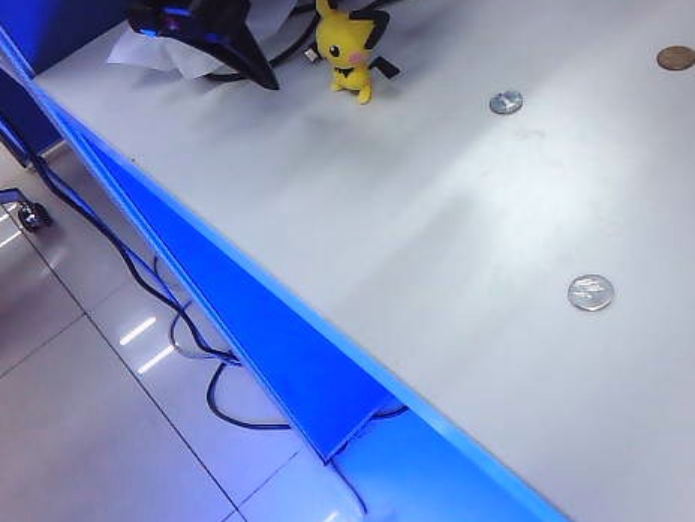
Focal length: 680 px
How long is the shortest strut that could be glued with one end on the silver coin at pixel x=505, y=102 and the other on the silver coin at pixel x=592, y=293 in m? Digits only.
0.123
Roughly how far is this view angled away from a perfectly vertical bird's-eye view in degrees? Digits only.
43
